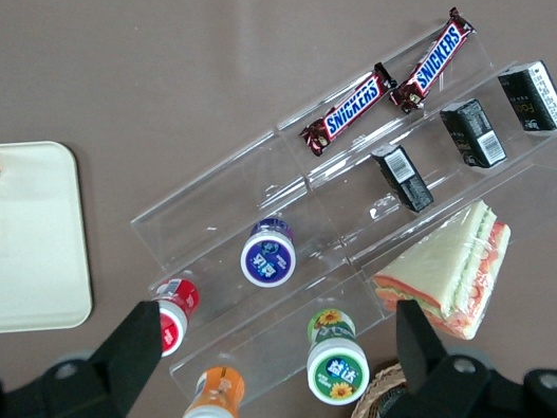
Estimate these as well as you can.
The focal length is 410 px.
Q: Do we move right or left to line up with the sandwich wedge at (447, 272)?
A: right
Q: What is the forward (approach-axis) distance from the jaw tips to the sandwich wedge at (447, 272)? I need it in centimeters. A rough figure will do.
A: 19
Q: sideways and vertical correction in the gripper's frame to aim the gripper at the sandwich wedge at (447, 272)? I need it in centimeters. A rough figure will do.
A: right 13, then down 7
